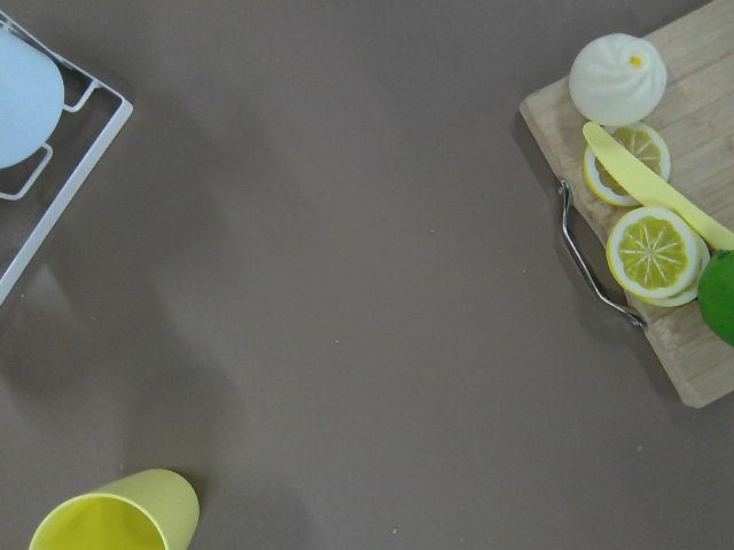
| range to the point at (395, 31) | 38.5 cm. |
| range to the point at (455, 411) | 36.7 cm. |
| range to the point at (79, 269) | 37.3 cm. |
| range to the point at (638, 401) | 36.7 cm. |
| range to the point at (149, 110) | 38.1 cm. |
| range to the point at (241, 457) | 36.5 cm. |
